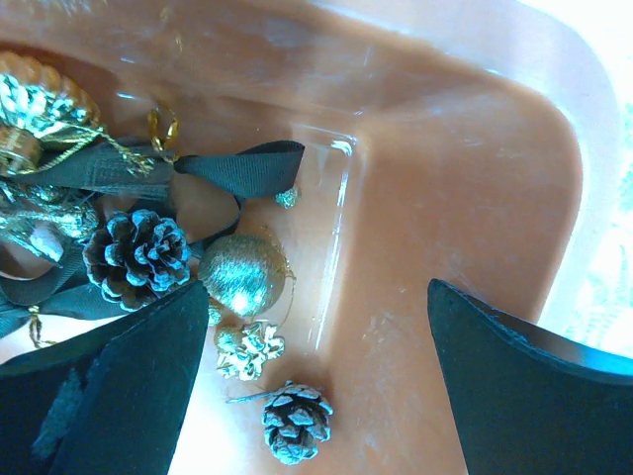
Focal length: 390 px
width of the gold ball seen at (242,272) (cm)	3.9
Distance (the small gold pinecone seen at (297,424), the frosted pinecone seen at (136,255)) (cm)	11.9
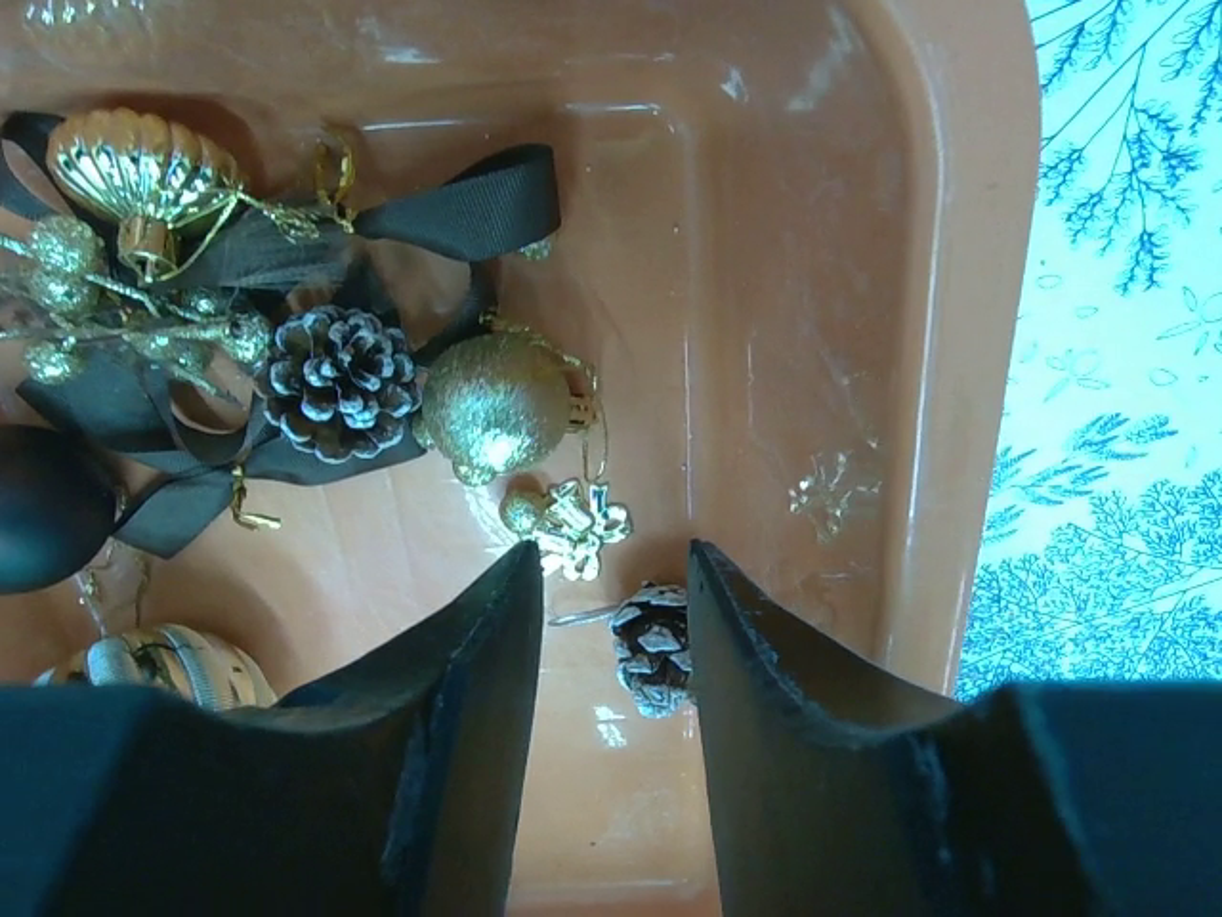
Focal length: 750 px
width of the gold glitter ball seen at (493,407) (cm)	3.8
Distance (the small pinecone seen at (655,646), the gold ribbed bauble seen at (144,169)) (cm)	18.4
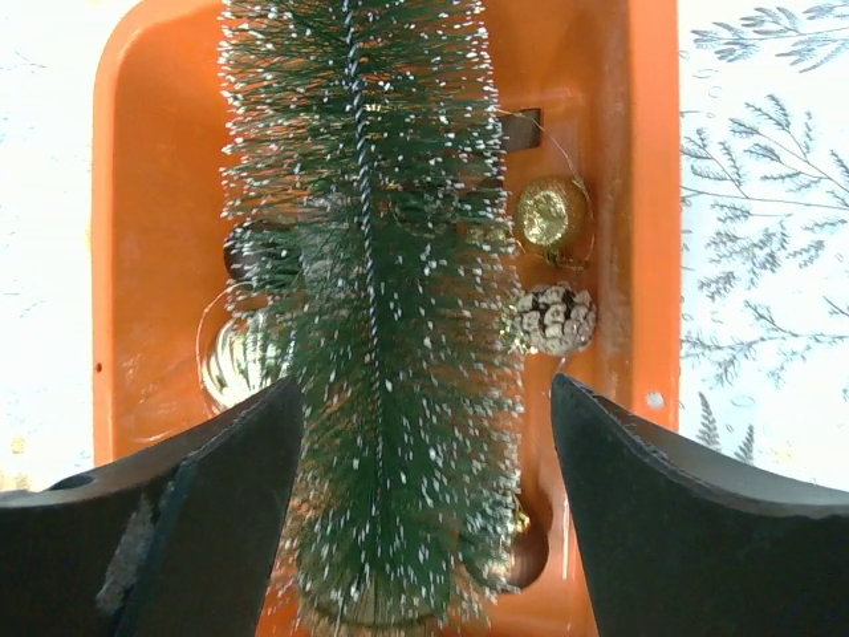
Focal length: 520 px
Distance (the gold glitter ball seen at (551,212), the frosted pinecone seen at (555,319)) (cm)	5.2
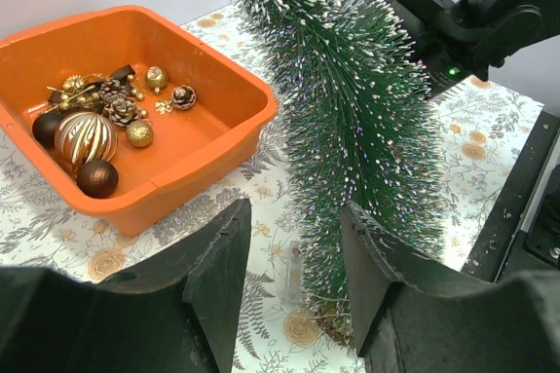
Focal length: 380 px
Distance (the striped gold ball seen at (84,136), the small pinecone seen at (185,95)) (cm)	17.0
